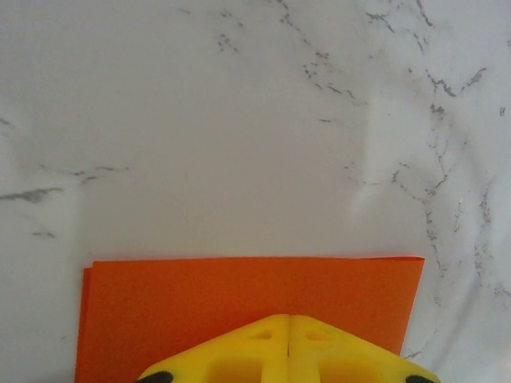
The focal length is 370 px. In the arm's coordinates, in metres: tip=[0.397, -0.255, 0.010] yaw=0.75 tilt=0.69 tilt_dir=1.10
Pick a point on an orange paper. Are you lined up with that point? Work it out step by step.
Orange paper: at (148, 311)
Where the gripper would land if lowered vertically: (288, 335)
Error right in the image ~ -0.034 m
Error up in the image ~ 0.019 m
Image right, in the arm's axes = (cos(yaw), sin(yaw)) = (cos(0.75), sin(0.75)) = (0.732, 0.682)
Image up, in the arm's axes = (-sin(yaw), cos(yaw)) = (-0.682, 0.732)
Move = error right * image right + error up * image up = -0.034 * (0.732, 0.682) + 0.019 * (-0.682, 0.732) = (-0.038, -0.009) m
Goal = tip + move = (0.397, -0.255) + (-0.038, -0.009) = (0.359, -0.264) m
Length of the move = sqrt((-0.038)**2 + (-0.009)**2) = 0.039 m
Lined up (within 0.02 m)? 0.039 >= 0.02, so no
